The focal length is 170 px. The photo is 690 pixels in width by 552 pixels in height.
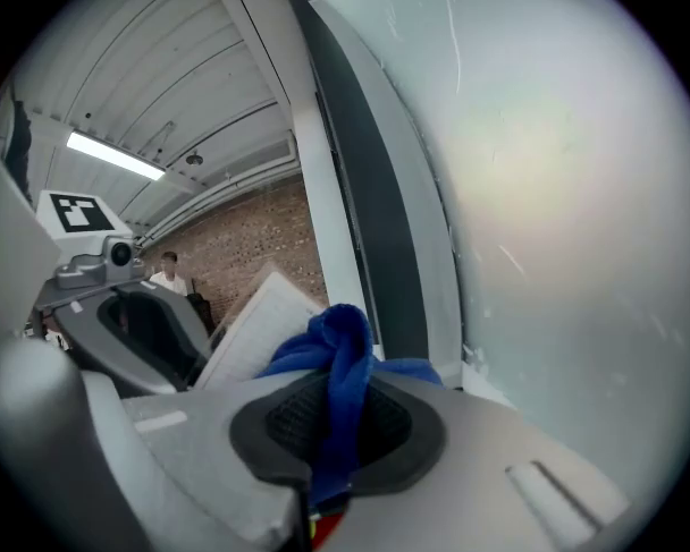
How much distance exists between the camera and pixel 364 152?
0.20 m

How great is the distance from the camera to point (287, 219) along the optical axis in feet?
7.59

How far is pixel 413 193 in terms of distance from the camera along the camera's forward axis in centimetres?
19.9

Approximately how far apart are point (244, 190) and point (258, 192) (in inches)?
8.45

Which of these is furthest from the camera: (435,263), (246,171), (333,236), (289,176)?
(289,176)

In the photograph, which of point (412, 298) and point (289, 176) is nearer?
point (412, 298)

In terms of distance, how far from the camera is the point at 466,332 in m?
0.20

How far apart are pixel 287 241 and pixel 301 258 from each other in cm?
31.9

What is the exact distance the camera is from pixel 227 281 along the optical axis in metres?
2.42

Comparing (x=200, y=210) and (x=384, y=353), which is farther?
(x=200, y=210)

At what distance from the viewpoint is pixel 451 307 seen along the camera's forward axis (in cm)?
20.2

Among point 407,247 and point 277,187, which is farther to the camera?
point 277,187

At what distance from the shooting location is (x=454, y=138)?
0.435 feet

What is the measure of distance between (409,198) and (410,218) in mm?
26

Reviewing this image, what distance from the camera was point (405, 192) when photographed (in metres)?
0.20

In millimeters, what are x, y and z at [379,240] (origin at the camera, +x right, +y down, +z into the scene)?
(42, -43, 205)

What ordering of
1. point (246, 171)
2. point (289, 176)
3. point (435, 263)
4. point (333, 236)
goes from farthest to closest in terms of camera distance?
1. point (289, 176)
2. point (246, 171)
3. point (333, 236)
4. point (435, 263)

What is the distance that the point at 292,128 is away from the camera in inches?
66.42

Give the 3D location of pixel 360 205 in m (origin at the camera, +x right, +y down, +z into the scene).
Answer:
(0.019, -0.088, 0.205)

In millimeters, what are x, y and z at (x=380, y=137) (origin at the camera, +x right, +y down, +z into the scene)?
(49, -191, 198)

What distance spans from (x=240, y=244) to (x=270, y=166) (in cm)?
123.4

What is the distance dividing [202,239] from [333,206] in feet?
8.75

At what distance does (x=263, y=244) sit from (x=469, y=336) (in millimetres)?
2608
